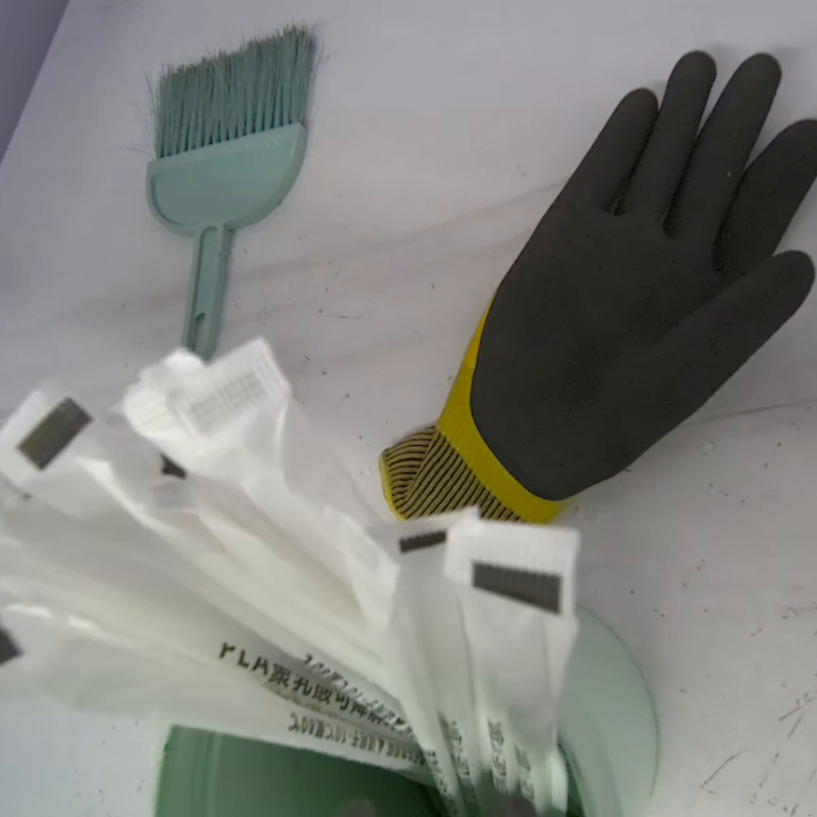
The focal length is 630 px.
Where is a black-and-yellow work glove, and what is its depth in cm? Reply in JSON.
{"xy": [642, 295], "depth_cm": 26.3}
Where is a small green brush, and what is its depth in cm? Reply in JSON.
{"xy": [231, 105], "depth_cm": 39.6}
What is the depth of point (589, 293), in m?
0.273
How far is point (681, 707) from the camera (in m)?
0.248
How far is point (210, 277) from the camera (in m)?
0.383
